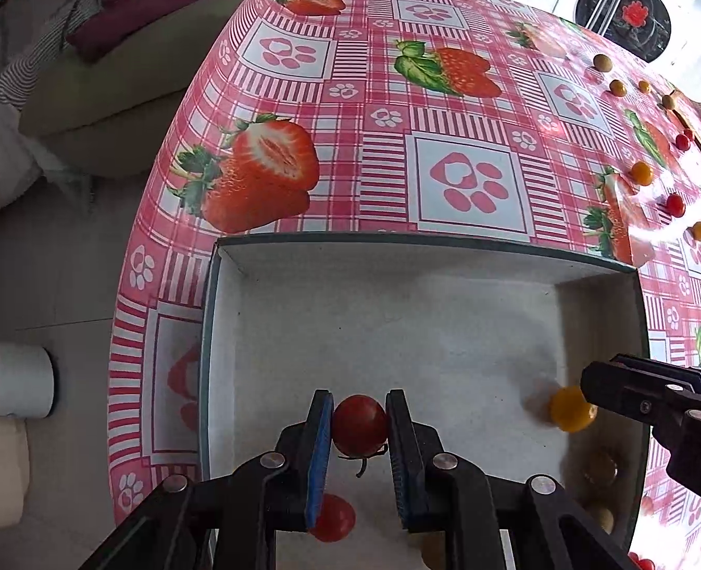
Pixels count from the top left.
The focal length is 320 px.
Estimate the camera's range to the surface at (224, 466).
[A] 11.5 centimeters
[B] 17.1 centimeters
A
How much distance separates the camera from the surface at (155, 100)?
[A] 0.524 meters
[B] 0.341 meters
A
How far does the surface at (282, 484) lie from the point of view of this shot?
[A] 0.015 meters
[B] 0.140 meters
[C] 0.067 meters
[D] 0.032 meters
C
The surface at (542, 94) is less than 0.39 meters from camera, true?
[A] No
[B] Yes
B
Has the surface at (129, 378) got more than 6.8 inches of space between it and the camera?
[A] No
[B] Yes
A
